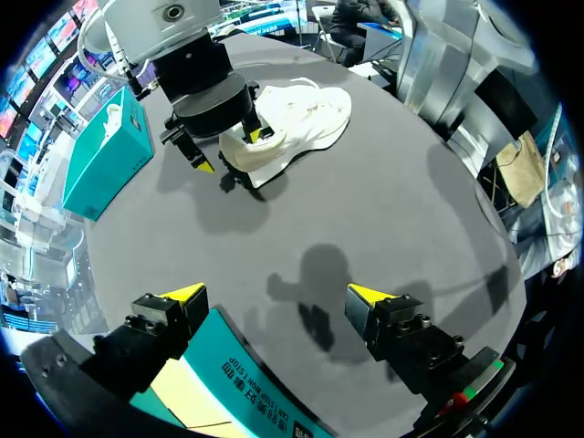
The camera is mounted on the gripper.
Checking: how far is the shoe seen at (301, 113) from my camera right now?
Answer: 27cm
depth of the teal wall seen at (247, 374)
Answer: 20cm
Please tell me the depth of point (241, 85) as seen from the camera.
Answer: 13cm
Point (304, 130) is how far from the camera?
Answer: 29cm
